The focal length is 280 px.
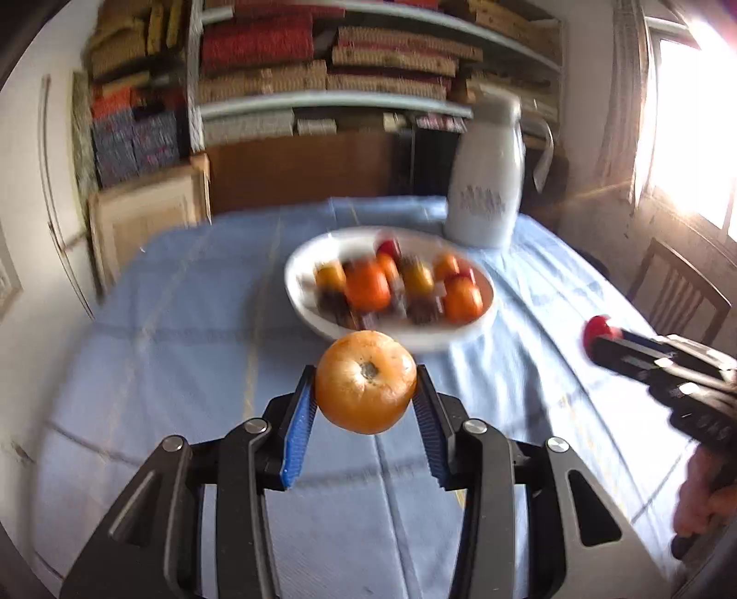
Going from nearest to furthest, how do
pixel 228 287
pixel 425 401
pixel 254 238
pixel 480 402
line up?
pixel 425 401
pixel 480 402
pixel 228 287
pixel 254 238

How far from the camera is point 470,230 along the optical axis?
1.588 feet

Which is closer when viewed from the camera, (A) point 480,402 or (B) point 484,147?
(A) point 480,402

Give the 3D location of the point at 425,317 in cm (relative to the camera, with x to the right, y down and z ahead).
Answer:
(6.4, 1.5, 29.4)

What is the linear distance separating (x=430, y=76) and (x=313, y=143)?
639 millimetres

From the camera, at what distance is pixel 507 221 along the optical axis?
463mm

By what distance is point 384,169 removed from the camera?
1140mm

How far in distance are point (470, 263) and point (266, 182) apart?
97.8cm

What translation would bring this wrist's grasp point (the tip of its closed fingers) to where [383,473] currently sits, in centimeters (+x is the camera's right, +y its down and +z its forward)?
(1.5, 9.3, 5.5)

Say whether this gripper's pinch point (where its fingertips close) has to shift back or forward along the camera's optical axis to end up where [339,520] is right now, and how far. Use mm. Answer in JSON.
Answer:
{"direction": "forward", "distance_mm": 24}

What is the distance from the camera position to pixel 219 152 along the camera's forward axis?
3.070 ft

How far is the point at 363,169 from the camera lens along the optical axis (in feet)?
3.686

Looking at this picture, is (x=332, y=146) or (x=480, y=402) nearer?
(x=480, y=402)

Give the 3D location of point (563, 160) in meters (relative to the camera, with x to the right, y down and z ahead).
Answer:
(1.123, -0.805, 1.154)

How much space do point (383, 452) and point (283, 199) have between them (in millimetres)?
1119

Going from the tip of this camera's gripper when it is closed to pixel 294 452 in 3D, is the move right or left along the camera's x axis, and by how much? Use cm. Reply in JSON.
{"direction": "left", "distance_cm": 2.1}

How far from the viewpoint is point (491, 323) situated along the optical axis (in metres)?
0.325

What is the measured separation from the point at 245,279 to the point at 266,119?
962 mm

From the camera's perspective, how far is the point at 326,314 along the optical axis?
306 mm

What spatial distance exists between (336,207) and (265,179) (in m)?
0.619

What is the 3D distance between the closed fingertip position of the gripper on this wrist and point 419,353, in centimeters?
16.5

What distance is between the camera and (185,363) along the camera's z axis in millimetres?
254

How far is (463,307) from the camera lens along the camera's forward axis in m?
0.296

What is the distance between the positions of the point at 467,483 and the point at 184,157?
1.406 meters

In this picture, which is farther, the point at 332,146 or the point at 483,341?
the point at 332,146

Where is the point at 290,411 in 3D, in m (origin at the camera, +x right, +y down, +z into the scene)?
(-0.025, 0.036, 0.087)

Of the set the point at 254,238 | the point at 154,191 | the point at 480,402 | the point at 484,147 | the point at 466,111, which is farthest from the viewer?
the point at 466,111
